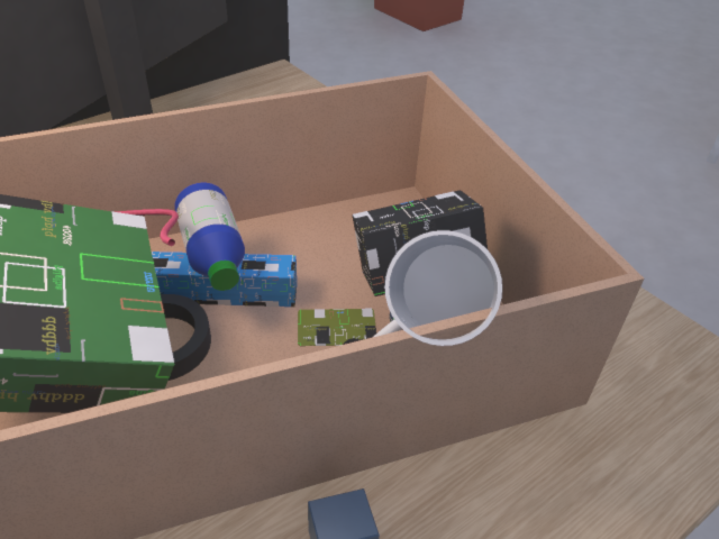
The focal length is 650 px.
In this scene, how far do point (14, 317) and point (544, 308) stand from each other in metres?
0.410

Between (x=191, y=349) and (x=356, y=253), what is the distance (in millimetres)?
252

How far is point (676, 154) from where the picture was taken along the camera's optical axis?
86.47 inches

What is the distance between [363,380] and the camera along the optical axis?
49.6 centimetres

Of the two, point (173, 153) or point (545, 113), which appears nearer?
point (173, 153)

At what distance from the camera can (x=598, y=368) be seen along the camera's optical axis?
2.018 feet

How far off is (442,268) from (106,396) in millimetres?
305

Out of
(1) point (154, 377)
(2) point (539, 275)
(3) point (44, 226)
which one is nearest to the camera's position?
(1) point (154, 377)

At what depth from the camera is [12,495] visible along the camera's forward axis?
438mm

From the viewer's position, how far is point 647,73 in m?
2.642

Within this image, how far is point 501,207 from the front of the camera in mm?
708

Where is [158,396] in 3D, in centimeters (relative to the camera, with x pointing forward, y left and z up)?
(43.1, 13.6, -8.7)

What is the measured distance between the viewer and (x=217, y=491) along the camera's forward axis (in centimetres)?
52.6

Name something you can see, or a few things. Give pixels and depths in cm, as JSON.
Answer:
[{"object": "mug", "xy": [440, 283], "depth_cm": 58.3}, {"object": "monitor", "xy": [35, 57], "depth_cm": 73.5}, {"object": "box", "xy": [48, 309], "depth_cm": 49.6}, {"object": "bottle", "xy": [210, 234], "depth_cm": 65.5}]

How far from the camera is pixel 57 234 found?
0.572 meters

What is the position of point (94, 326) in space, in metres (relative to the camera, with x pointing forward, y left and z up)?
(0.504, 0.212, -0.046)

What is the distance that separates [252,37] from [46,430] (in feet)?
2.981
